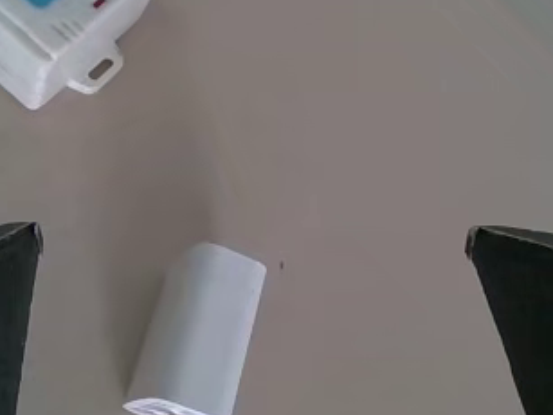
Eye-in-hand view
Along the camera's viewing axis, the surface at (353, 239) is 26.9 cm out.
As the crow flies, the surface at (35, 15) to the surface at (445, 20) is 20.1 cm.
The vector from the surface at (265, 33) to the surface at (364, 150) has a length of 6.1 cm.
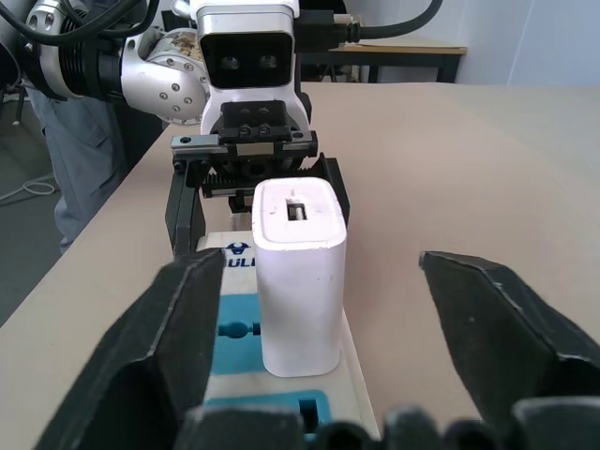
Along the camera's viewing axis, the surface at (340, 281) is 10.4 cm out.
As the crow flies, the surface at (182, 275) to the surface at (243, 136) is 12.0 cm.
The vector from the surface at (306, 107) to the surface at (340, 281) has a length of 16.4 cm.
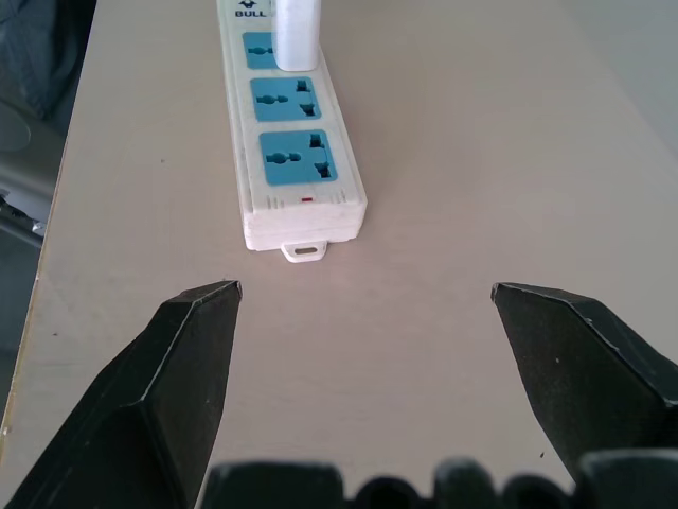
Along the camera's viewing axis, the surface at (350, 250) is 22.0 cm out.
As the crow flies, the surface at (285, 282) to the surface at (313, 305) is 1.8 cm.
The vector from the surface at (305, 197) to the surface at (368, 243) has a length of 5.2 cm.
